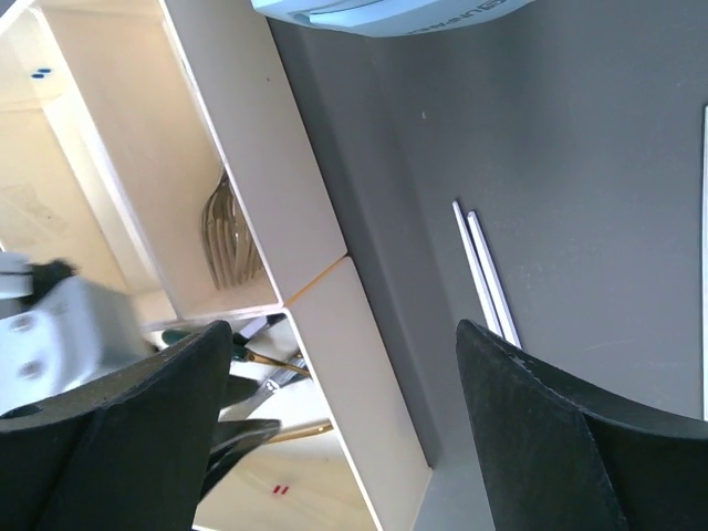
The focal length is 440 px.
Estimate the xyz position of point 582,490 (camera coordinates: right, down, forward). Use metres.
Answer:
(0.037, 0.036, 0.069)

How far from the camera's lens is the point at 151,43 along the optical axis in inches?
9.28

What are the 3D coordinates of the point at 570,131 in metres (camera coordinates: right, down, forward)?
(0.093, -0.059, 0.185)

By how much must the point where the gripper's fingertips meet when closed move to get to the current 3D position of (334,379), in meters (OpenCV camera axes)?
(-0.006, 0.035, 0.068)

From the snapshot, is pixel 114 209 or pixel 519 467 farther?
pixel 114 209

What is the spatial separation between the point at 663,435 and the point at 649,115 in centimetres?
16.5

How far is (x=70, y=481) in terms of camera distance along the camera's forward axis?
0.06m

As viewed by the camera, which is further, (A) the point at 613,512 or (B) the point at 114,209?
(B) the point at 114,209

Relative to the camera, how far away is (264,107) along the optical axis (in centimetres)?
20.8

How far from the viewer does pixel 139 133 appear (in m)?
0.23

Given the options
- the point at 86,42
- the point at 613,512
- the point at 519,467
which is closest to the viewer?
the point at 613,512

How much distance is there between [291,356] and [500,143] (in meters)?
0.19

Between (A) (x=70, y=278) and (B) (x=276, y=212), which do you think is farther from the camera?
(B) (x=276, y=212)

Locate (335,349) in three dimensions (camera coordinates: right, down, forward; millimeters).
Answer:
(-9, 41, 222)

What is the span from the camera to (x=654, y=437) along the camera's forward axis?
0.174 ft

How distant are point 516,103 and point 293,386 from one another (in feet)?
0.78

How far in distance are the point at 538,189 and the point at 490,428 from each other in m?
0.13

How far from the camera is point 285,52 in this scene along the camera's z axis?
22.7cm

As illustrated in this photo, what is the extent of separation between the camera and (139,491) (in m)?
0.08

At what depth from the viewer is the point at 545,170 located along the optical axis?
195 millimetres

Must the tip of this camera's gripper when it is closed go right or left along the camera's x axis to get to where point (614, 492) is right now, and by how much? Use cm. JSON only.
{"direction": "right", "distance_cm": 4.1}

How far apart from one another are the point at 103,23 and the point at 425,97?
16.4cm

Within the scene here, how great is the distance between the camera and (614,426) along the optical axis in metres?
0.06

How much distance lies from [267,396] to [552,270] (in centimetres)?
22.7

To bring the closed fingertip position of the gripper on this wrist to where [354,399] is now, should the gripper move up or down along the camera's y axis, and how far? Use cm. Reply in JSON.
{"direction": "down", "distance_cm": 4.9}

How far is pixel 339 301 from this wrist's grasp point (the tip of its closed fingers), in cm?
8.5

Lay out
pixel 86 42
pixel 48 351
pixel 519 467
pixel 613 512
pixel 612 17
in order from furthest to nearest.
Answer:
pixel 86 42 → pixel 612 17 → pixel 48 351 → pixel 519 467 → pixel 613 512
